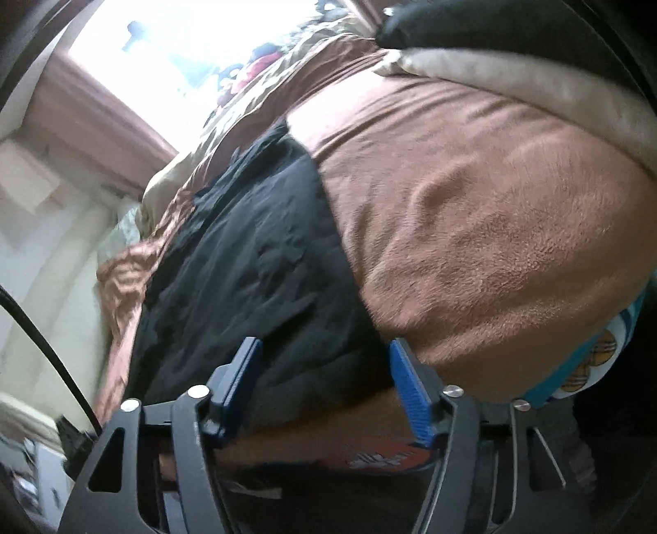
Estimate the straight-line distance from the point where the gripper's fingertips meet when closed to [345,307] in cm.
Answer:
4.3

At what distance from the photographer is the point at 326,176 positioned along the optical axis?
0.277 metres

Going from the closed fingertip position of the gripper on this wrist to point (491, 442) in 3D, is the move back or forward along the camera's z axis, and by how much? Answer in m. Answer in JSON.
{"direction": "back", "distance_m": 0.070}

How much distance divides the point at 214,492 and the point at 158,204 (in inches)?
57.15

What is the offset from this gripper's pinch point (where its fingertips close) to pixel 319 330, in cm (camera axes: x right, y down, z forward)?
(-0.6, -0.4, 4.0)

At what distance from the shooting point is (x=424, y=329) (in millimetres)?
130

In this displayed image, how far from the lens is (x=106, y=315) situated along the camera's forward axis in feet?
3.286

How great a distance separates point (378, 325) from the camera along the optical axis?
14.5 centimetres

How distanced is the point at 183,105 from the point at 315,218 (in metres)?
2.554

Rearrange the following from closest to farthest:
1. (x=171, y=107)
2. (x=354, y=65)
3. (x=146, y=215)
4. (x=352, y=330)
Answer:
(x=352, y=330), (x=354, y=65), (x=146, y=215), (x=171, y=107)

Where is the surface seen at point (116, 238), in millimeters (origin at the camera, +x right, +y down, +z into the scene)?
(-1243, -246, 1164)

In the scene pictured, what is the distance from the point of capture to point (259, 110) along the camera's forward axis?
0.720 m

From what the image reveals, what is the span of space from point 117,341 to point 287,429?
1.160 metres

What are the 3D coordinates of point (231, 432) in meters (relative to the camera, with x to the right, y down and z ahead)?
(-0.030, 0.047, 0.068)

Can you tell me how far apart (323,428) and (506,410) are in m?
0.115

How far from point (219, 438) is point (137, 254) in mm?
1296

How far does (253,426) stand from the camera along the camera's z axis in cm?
16.4

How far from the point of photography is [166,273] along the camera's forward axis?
547 mm

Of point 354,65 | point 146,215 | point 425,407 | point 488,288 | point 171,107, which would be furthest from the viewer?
point 171,107

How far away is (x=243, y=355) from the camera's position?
0.098 m

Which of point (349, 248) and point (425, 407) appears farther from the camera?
point (349, 248)

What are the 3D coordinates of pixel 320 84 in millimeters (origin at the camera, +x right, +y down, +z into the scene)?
(-17, -550, 587)

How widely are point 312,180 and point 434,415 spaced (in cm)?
27.3

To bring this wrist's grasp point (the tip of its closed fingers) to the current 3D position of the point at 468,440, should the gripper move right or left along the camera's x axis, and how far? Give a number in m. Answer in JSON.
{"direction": "right", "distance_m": 0.037}

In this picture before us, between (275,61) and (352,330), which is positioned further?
(275,61)

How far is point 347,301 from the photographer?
16.7cm
